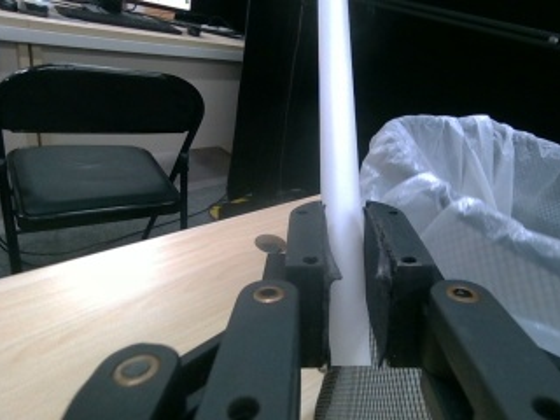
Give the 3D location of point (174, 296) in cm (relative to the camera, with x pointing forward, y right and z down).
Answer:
(44.4, -12.0, 9.9)

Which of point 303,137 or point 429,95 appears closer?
point 429,95

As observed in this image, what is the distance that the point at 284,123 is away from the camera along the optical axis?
1.74 metres

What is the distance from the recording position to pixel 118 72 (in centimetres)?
85.3

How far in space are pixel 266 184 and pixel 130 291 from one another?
4.853 ft

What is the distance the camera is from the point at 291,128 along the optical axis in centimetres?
176.4

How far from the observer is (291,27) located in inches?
59.46

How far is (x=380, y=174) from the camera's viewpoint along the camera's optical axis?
0.626ft

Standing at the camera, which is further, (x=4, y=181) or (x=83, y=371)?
(x=4, y=181)

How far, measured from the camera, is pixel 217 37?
6.230ft

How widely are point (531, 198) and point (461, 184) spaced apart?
62 millimetres

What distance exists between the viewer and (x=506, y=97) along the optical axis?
1.16 metres

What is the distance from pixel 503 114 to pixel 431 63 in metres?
0.31

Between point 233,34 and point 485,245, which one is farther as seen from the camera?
point 233,34

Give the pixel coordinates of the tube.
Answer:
(338, 132)

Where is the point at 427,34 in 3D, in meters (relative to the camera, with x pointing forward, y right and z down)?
(1.301, 0.523, -0.622)

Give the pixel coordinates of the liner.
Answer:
(531,217)

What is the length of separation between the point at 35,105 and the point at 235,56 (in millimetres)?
1189

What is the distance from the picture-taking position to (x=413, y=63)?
135.9cm
